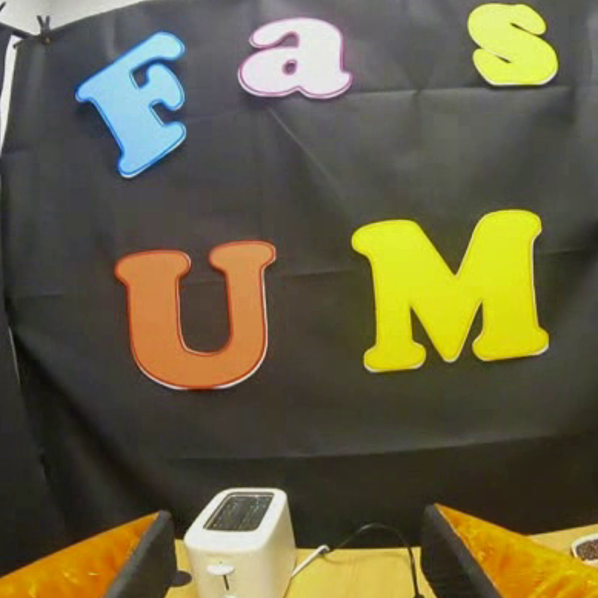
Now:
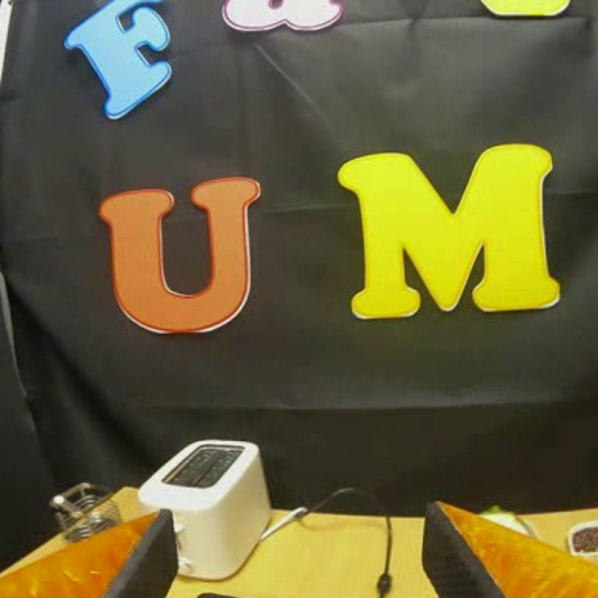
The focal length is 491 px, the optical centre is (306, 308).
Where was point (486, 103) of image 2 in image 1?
[483, 171]
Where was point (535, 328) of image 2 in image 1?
[528, 372]
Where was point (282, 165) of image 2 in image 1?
[296, 229]
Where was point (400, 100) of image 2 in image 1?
[406, 169]
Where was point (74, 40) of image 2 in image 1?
[85, 93]
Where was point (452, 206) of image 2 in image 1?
[454, 268]
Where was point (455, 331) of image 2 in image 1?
[457, 379]
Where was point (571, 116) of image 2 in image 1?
[557, 180]
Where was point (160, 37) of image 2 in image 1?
[175, 96]
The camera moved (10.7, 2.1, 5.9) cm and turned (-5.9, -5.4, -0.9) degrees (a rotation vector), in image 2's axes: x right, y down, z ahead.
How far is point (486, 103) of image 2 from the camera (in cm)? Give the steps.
Match in image 1: (483, 171)
Lens distortion: too large to triangulate
Depth ≈ 70.8 cm
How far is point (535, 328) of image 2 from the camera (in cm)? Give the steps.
Match in image 1: (528, 372)
Lens distortion: too large to triangulate
Depth ≈ 72.4 cm
